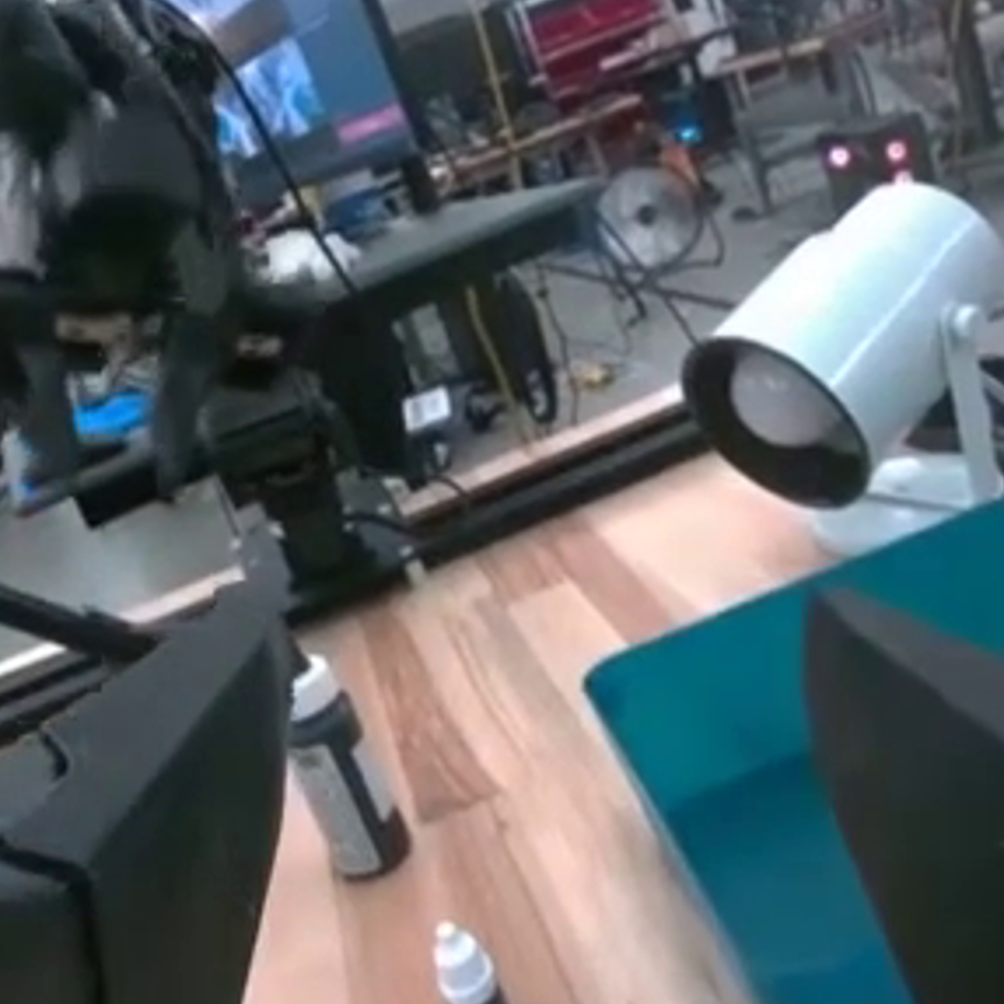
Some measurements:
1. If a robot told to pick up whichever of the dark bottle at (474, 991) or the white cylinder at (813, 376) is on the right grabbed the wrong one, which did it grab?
the dark bottle
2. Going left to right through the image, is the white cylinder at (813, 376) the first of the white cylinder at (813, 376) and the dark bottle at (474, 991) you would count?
no
